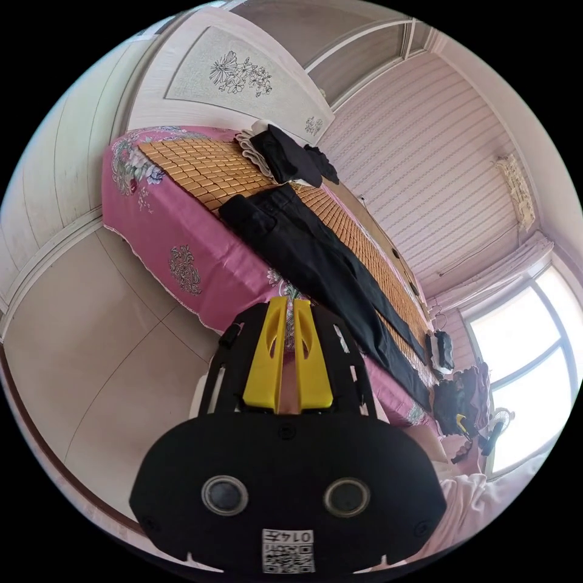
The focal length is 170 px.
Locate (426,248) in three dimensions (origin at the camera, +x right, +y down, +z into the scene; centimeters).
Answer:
(184.3, -69.1, 190.2)

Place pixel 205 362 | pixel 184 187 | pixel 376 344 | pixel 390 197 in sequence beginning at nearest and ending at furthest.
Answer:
pixel 184 187 → pixel 376 344 → pixel 205 362 → pixel 390 197

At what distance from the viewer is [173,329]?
0.606 metres

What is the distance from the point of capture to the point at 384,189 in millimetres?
1695

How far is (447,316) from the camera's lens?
191.0 centimetres

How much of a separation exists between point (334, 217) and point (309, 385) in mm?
867

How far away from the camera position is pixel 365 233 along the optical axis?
1.117m

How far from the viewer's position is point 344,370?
7.3 centimetres

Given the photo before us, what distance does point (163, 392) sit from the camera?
0.469 metres

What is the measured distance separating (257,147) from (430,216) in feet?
7.528

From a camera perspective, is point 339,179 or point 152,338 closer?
point 152,338

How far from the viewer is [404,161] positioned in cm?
138.1

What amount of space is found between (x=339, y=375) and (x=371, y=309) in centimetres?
44.2

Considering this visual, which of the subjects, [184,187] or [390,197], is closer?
[184,187]

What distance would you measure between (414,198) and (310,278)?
2.287m

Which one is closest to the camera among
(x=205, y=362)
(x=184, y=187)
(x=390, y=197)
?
(x=184, y=187)

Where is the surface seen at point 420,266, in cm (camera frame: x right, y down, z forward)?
(186.8, -45.3, 208.9)

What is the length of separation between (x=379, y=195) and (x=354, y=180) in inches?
14.69

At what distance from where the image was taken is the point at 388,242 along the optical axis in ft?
5.621

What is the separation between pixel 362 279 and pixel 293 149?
0.586 meters

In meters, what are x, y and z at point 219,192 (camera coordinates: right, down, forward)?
(-0.175, -0.248, 0.336)

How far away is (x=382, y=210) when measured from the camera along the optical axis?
1.872 meters

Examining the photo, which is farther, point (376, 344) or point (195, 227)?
point (376, 344)
